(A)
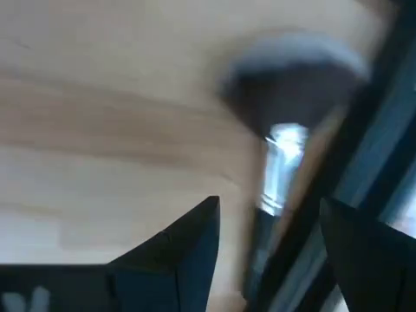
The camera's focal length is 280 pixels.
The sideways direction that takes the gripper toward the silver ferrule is right.
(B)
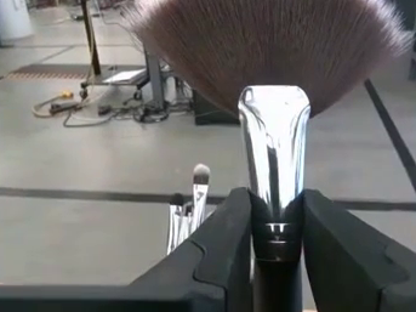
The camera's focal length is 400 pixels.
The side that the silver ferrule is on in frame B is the right.
